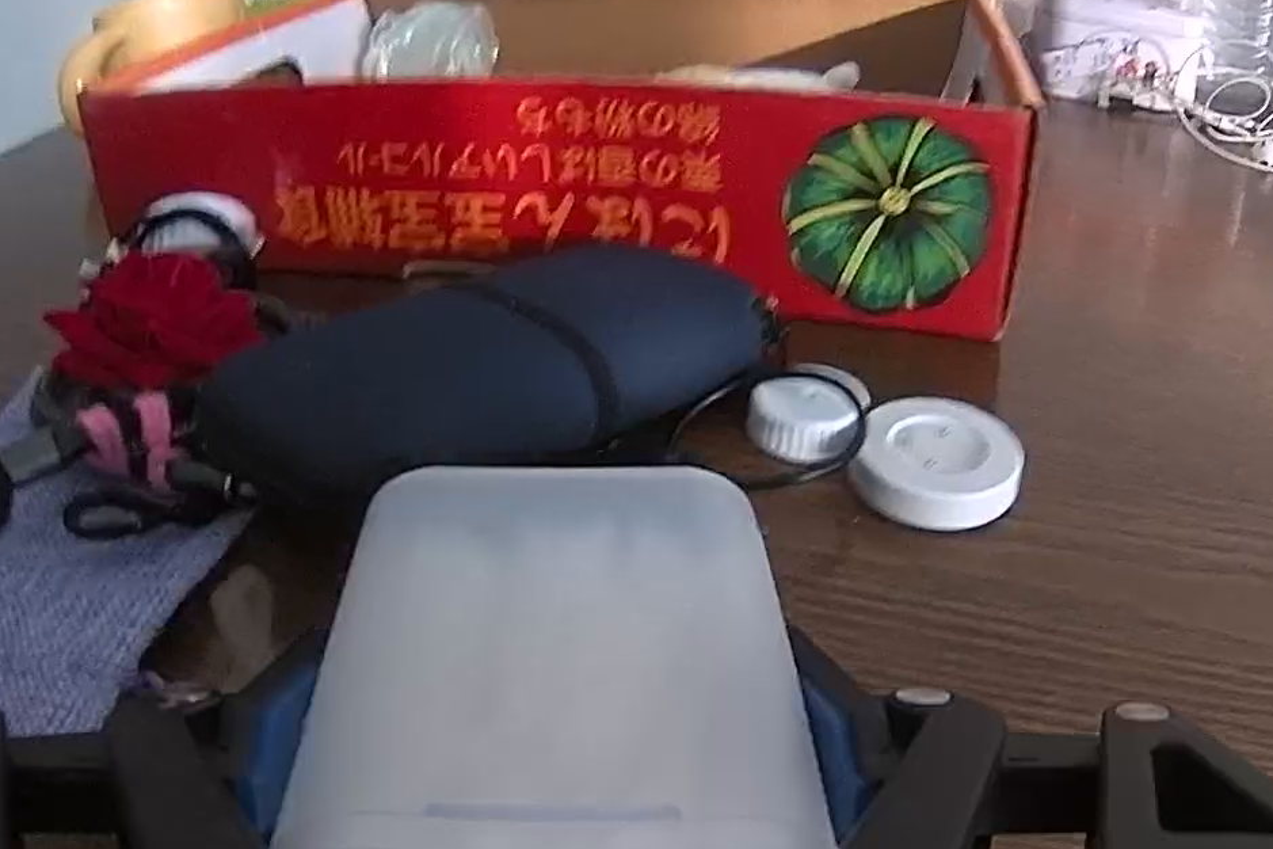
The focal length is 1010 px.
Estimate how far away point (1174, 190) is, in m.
0.391
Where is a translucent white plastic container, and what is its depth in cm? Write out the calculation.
Pixel: (556, 719)
Opposite edges: (311, 711), (803, 711)
Size in the image = 803 - 311 = 492 px
Actual size ≈ 5.2 cm
Depth = focal length × actual size / size in the image = 1010 × 5.2 / 492 = 10.7 cm
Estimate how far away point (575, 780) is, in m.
0.092
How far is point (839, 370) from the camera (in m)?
0.271
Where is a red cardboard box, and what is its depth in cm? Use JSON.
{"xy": [880, 205], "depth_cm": 26.7}
